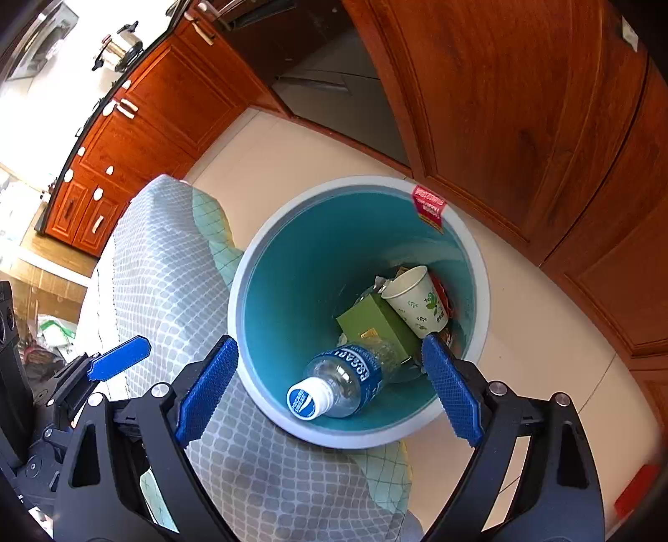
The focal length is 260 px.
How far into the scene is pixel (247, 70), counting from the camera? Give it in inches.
Pixel (247, 70) has a depth from the camera of 25.7 in.
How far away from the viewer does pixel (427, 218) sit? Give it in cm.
From the lens, pixel (427, 218) is about 20.4 cm away.
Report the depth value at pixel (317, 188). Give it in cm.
Seen from the camera, pixel (317, 188) lies at a depth of 23.5 cm.
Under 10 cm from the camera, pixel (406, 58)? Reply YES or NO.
NO
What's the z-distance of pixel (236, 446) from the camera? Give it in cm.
The range from the camera to pixel (236, 446) is 14.9 cm.
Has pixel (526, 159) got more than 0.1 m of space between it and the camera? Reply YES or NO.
YES
